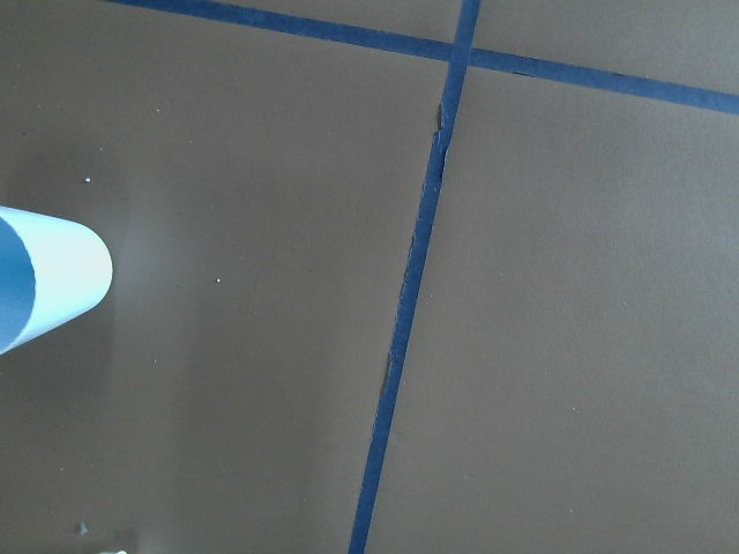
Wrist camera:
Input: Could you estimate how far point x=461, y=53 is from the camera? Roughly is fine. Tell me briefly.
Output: Point x=461, y=53 has a depth from the camera of 30 centimetres.
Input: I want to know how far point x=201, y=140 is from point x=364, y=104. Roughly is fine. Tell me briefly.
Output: In the real scene, point x=201, y=140 and point x=364, y=104 are separated by 10 centimetres, point to point.
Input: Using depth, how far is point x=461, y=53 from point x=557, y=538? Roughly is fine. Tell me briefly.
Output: Measured point to point, point x=461, y=53 and point x=557, y=538 are 29 centimetres apart.
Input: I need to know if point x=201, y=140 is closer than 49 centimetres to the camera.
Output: yes
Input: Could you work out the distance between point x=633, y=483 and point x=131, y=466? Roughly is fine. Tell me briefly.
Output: A string stretched from point x=633, y=483 to point x=131, y=466 would measure 31 centimetres.
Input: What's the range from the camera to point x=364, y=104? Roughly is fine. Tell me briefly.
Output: Point x=364, y=104 appears at a camera distance of 31 centimetres.
